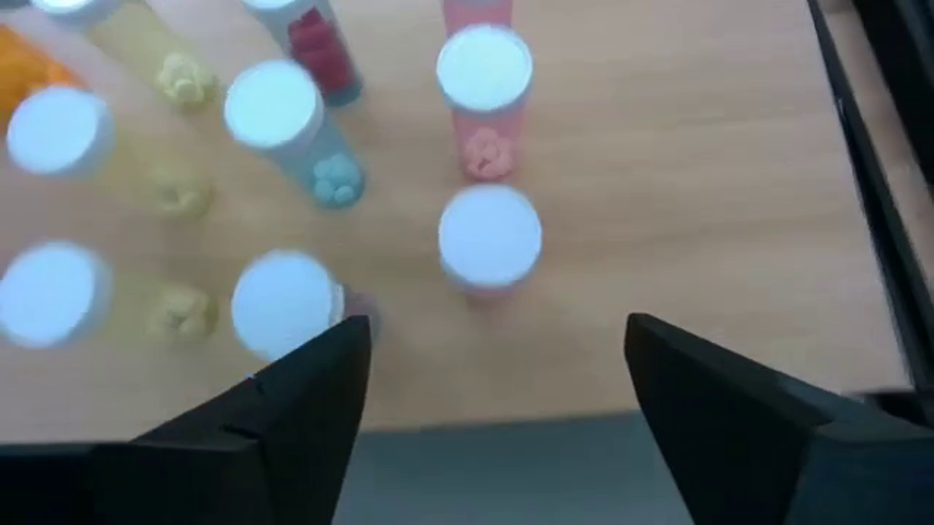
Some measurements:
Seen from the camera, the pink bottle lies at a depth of 13cm.
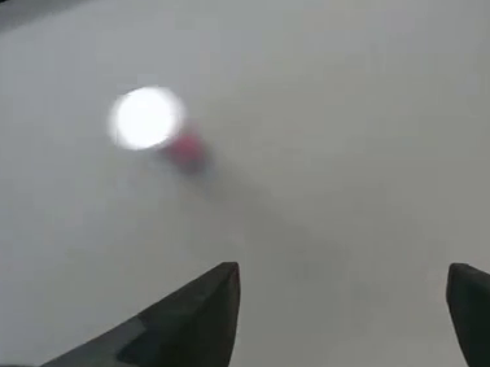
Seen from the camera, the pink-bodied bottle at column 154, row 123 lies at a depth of 17cm.
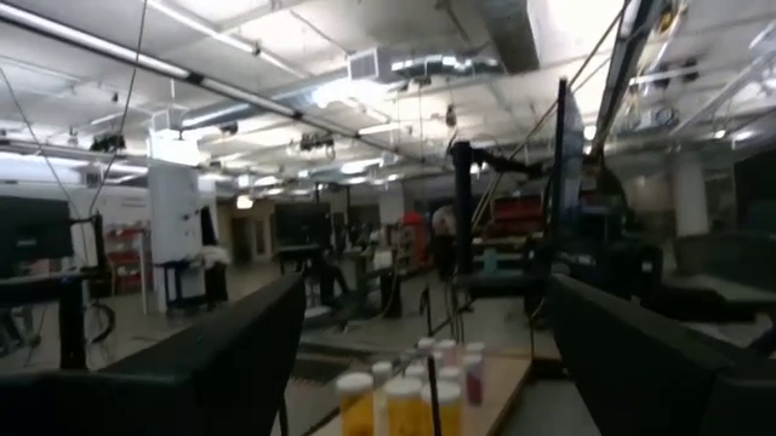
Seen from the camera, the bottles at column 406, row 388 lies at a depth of 45cm.
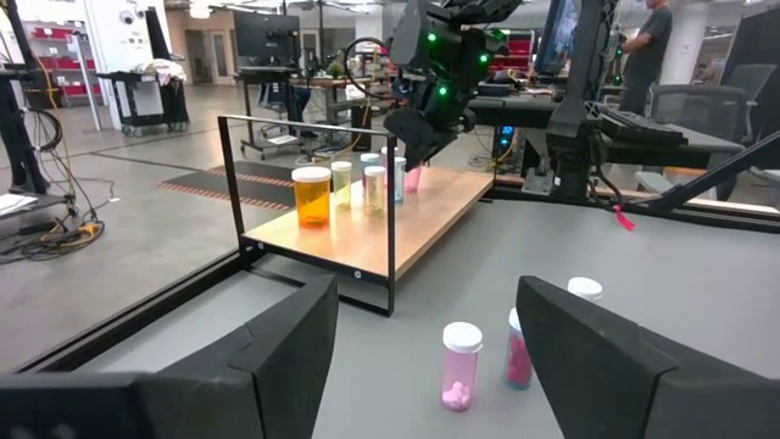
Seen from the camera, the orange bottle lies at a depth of 48cm.
